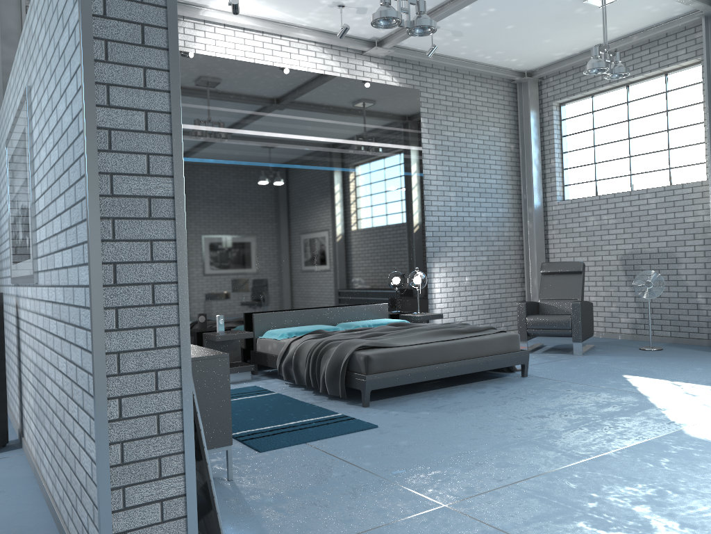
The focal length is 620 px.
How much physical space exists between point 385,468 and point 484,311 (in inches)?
235

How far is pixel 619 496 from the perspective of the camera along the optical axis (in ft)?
9.42

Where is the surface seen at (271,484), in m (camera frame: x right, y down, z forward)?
(-0.44, 1.14, 3.22)

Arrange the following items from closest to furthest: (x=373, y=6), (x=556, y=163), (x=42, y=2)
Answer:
(x=42, y=2)
(x=373, y=6)
(x=556, y=163)

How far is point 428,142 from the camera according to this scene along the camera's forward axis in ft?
28.2

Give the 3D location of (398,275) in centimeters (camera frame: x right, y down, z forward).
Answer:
(57, 11, 806)

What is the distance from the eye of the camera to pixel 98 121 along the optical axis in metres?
1.96

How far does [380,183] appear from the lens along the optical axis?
7930 millimetres

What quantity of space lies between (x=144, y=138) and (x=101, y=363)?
2.45 ft

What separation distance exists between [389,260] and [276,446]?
4.36 metres

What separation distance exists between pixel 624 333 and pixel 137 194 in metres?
7.85

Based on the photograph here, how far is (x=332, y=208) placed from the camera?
753 cm

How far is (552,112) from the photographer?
30.6ft

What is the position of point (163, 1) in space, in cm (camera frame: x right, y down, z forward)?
(-65, -90, 209)

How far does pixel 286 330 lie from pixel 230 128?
2324 millimetres

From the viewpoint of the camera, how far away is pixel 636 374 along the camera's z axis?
5859 millimetres

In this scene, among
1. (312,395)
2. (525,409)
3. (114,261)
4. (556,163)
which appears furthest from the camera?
(556,163)

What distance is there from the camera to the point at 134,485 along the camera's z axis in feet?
6.54

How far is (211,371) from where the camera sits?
325 centimetres

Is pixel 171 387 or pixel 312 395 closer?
pixel 171 387

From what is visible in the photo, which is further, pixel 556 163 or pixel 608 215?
pixel 556 163

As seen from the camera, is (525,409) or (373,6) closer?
(525,409)

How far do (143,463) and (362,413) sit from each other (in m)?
2.86
